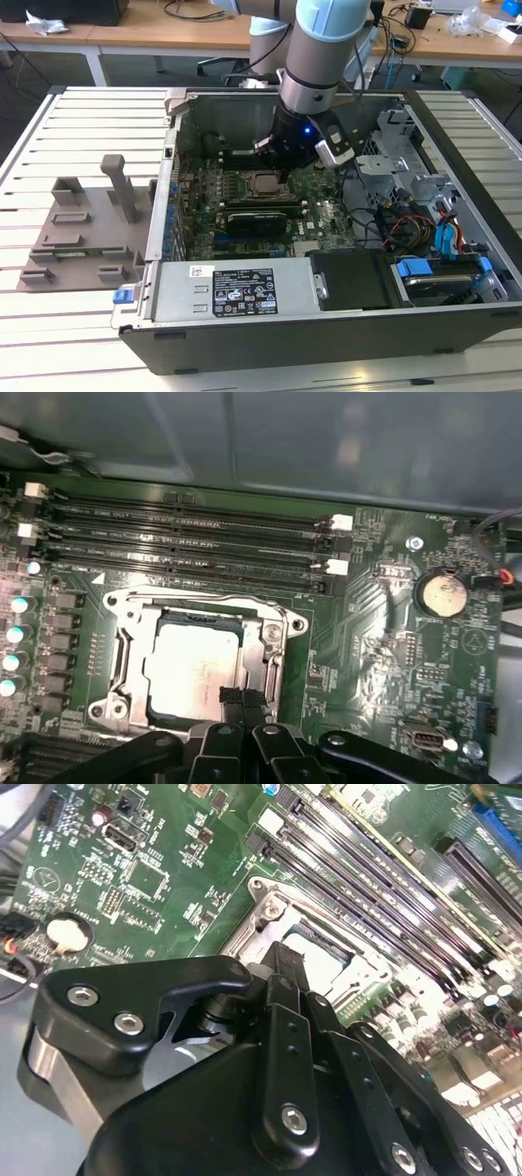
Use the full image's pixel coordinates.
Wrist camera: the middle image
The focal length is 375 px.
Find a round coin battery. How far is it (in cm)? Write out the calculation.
Pixel: (439, 594)
Edge pixels: (424, 573), (454, 615)
Size in the image = sqrt((454 - 424)^2 + (615 - 573)^2) = 52 px
Physical size ≈ 2.3 cm
Distance from the camera = focal length * physical size / size in the image = 375 * 2.3 / 52 = 16.6 cm
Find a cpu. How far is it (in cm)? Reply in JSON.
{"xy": [193, 668], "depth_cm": 17.8}
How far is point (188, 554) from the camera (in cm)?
18.9
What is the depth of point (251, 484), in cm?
18.2
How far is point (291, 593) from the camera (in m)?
0.186
